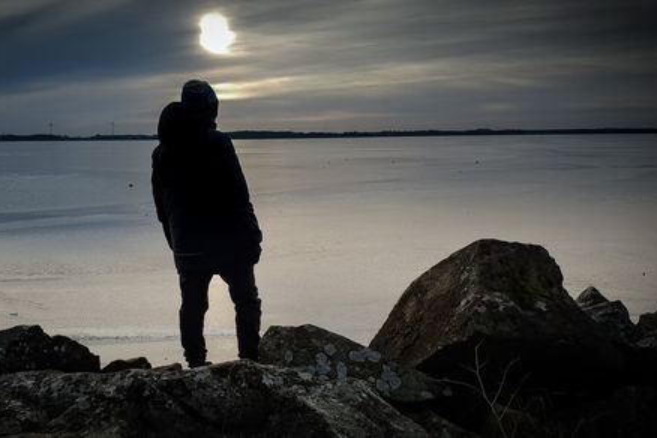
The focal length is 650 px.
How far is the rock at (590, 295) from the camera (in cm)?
667.4
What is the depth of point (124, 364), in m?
4.93
